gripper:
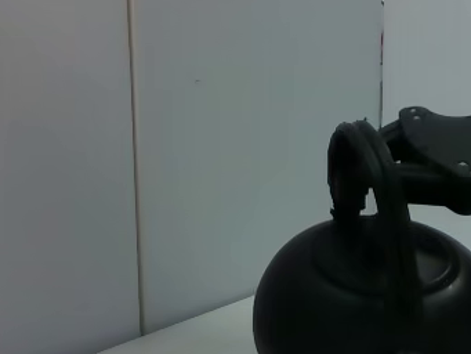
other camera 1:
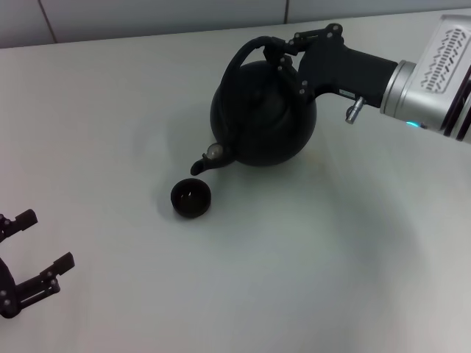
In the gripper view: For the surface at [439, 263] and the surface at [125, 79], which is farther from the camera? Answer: The surface at [125, 79].
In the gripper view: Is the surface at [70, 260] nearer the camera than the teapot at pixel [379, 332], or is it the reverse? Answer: The teapot at pixel [379, 332].
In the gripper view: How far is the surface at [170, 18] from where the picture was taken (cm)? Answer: About 70.9 centimetres.
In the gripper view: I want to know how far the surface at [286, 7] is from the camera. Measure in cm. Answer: About 83.5 centimetres.
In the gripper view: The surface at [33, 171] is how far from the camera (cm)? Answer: About 60.9 centimetres.
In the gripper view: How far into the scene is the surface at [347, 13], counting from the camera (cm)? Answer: About 92.5 centimetres.
